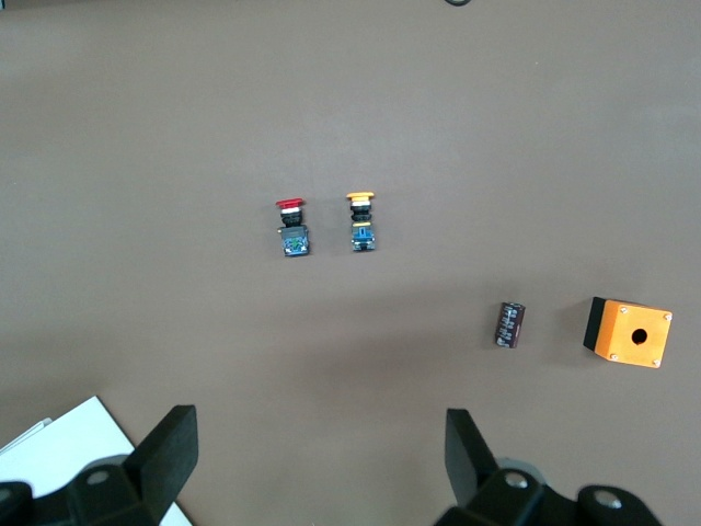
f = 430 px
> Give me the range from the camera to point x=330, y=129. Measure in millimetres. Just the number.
599
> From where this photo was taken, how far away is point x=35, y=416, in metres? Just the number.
0.657
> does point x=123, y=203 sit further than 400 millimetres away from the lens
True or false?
True
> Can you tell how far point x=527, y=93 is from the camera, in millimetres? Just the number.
588
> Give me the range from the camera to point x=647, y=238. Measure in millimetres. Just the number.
607
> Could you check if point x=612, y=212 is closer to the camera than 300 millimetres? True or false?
False
